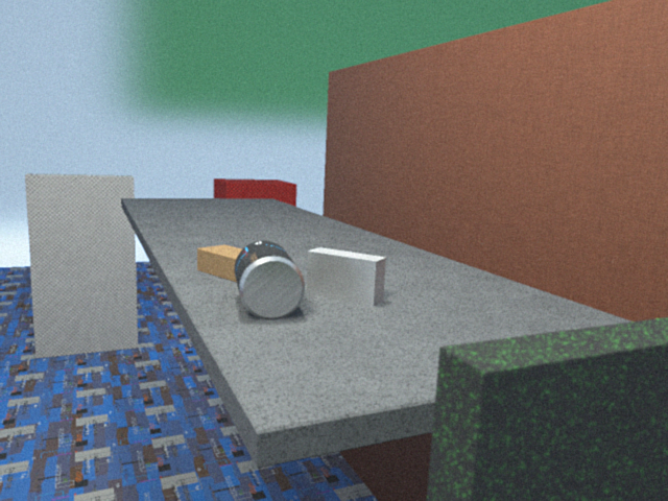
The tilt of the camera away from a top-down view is 79 degrees.
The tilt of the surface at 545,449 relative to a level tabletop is 90 degrees.
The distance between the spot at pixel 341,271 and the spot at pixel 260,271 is 13.9 cm.
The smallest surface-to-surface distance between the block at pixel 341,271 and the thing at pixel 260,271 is 2.4 cm.
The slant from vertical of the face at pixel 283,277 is 0 degrees.
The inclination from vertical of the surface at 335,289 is 0 degrees.
